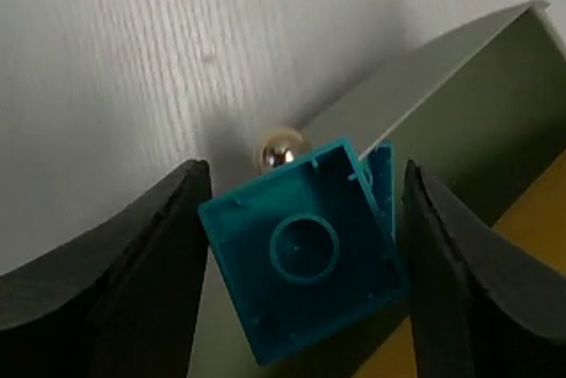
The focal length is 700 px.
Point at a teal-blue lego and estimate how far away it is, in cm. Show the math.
Position in the image: (304, 236)
Edges: (284, 167), (354, 320)
Apparent size = sqrt((354 - 284)**2 + (320 - 167)**2) = 168 px
Physical size ~ 3.3 cm
Depth = focal length * physical size / apparent size = 700 * 3.3 / 168 = 13.8 cm
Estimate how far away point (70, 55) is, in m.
0.294
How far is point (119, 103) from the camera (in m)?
0.302
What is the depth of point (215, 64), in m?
0.317
